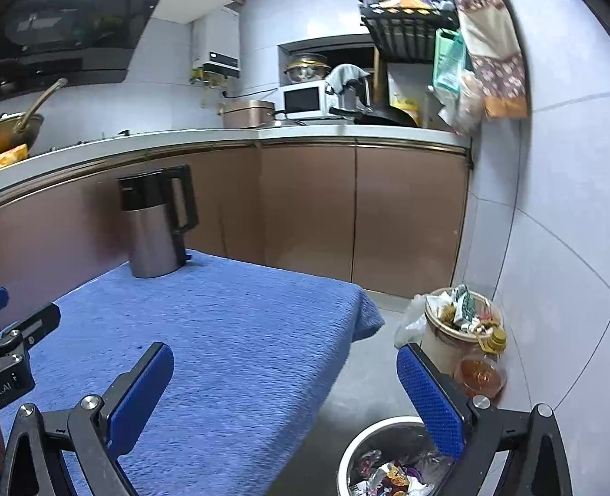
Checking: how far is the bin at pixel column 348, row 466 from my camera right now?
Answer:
Close to 33.3 centimetres.
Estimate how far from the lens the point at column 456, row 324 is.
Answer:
About 70.5 centimetres.
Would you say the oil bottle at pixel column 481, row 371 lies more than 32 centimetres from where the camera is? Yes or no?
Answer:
Yes.
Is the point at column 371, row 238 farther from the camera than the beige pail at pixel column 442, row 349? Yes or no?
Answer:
Yes.
